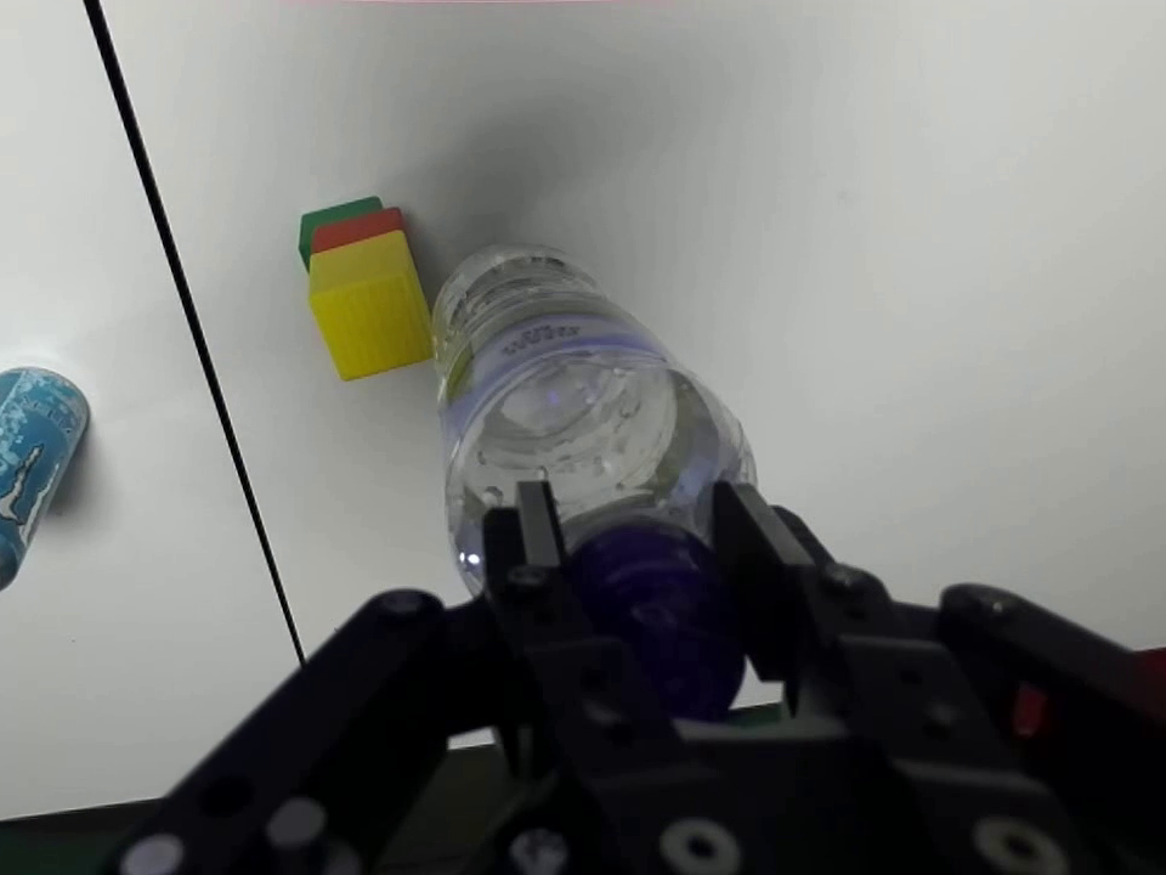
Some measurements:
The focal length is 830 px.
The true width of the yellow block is 51 millimeters.
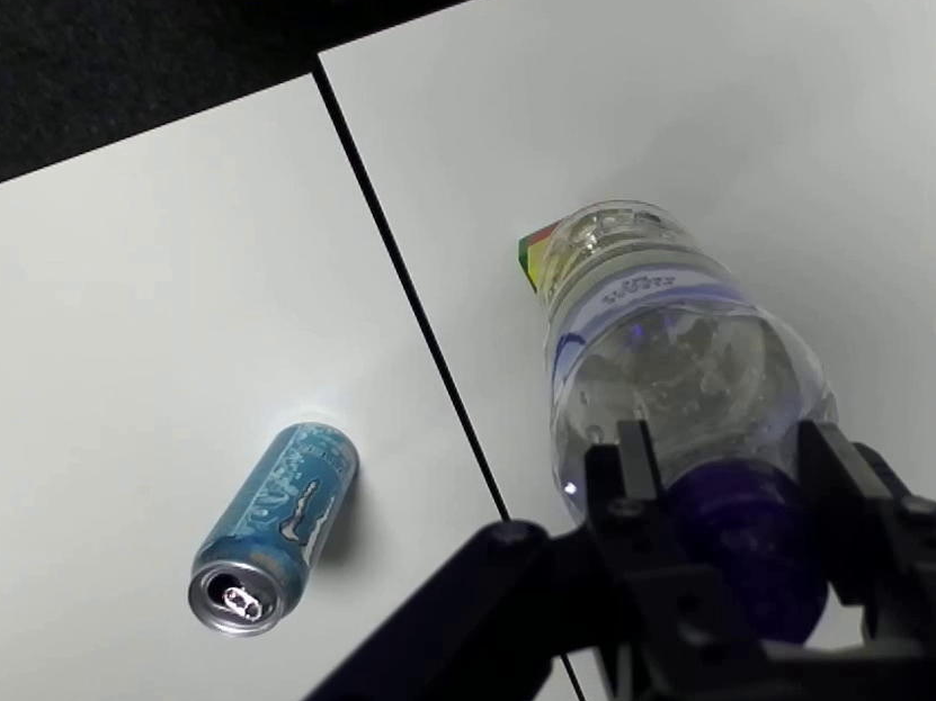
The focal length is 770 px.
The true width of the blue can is 63 millimeters.
